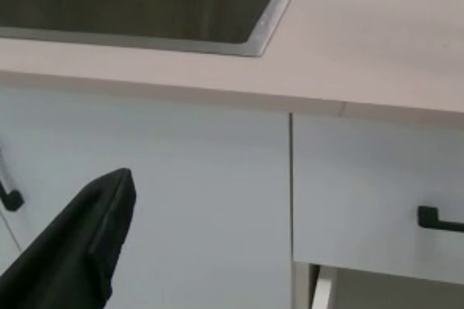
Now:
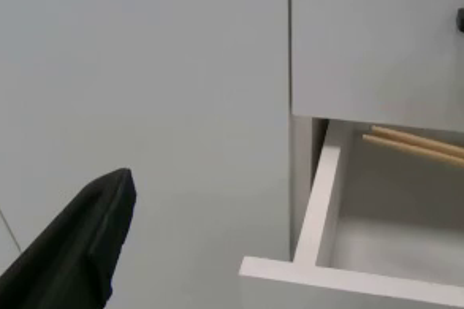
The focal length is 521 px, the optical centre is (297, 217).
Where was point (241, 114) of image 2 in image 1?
[253, 259]
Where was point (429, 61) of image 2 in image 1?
[398, 235]
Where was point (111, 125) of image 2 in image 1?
[149, 259]
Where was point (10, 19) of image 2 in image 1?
[72, 190]
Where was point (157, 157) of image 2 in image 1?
[185, 281]
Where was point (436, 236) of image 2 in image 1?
out of view
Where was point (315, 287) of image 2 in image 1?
out of view
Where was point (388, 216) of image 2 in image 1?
out of view
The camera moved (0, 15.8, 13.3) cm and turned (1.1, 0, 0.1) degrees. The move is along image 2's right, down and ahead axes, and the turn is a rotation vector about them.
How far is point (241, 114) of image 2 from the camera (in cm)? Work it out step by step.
Match in image 1: (253, 259)
Lens distortion: small
Corrected for the turn = (253, 259) rotated by (-1.1, 0, -0.1) degrees = (253, 269)
Disparity in y = 269 - 114 = 155 px
Pixels from centre = 269 - 217 = 52 px
Depth = (focal length × move down - pixels from centre × move ahead) / disparity = (521 × 15.8 - 52 × 13.3) / 155 = (8231.8 - 691.6) / 155 = 7540.2 / 155 = 48.6 cm
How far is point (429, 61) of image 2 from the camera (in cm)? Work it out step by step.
Match in image 1: (398, 235)
Lens distortion: small
Corrected for the turn = (398, 235) rotated by (-1.1, 0, -0.1) degrees = (398, 245)
Disparity in y = 245 - 61 = 184 px
Pixels from centre = 245 - 217 = 28 px
Depth = (focal length × move down - pixels from centre × move ahead) / disparity = (521 × 15.8 - 28 × 13.3) / 184 = (8231.8 - 372.4) / 184 = 7859.4 / 184 = 42.7 cm
